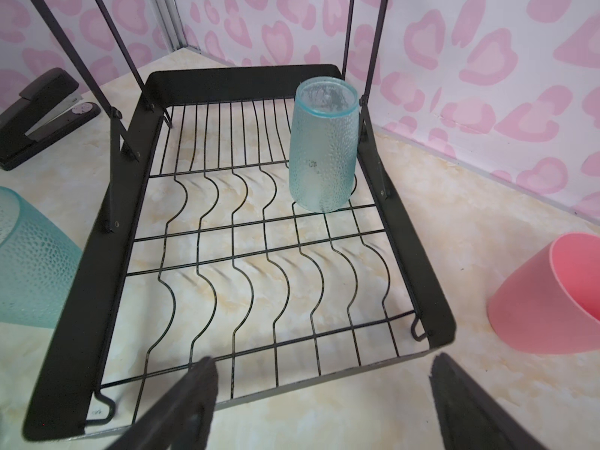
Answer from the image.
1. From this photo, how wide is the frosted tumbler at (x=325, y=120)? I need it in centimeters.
About 6.6 centimeters.
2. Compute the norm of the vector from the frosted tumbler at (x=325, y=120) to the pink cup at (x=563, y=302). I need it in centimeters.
22.1 centimeters
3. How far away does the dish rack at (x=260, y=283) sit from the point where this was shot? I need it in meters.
It's about 0.252 meters away.
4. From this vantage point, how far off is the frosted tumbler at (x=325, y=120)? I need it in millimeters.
The frosted tumbler at (x=325, y=120) sits about 217 millimeters away.
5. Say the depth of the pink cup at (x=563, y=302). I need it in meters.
Around 0.180 meters.
